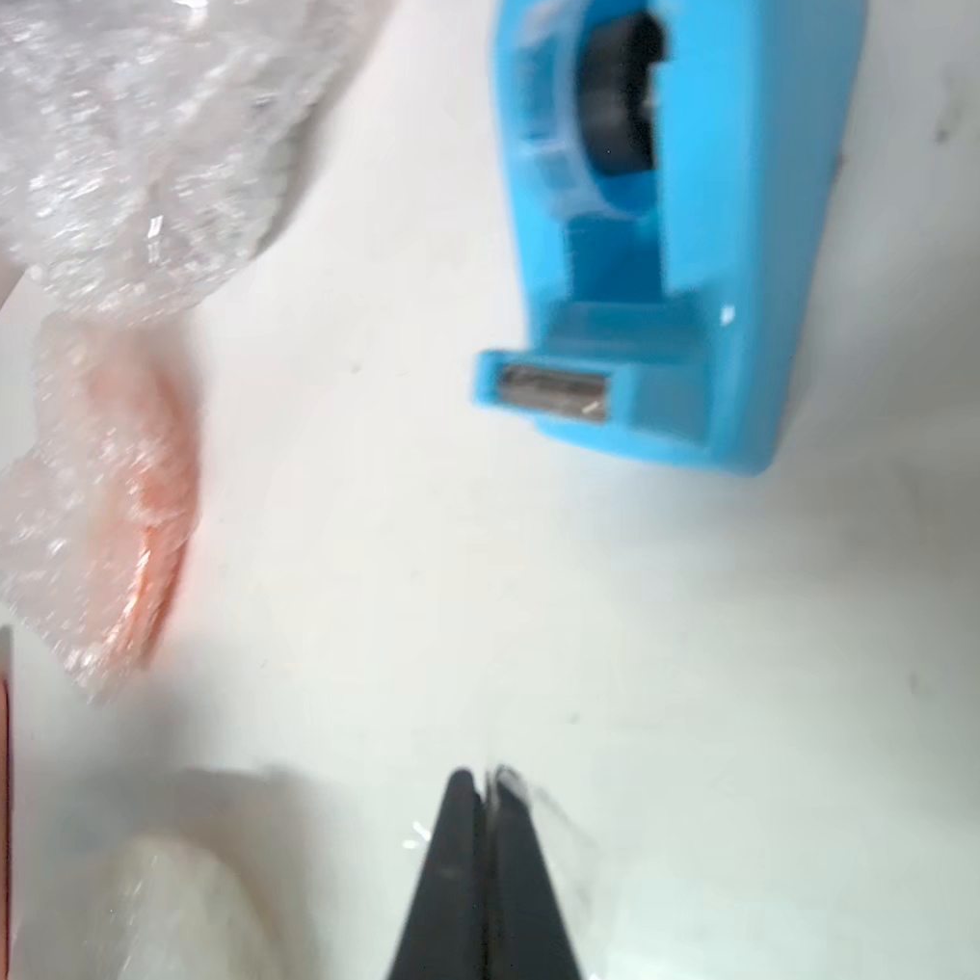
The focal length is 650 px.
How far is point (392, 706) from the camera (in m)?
0.197
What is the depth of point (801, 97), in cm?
11.0
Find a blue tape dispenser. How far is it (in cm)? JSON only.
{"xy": [683, 8], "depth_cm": 10.0}
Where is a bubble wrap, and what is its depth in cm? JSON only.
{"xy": [73, 545], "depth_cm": 28.9}
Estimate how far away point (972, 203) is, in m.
0.106
